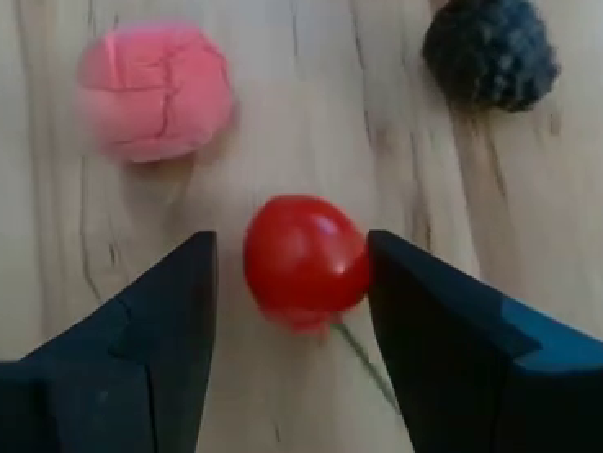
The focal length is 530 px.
Is the pink berry less than 3 cm away from the gripper tips or not? no
What's the straight-line gap from fingertip to the blackberry? A rough figure will do. Distance is 6 cm.
Under 3.1 cm from my fingertips to the small red cherry? yes
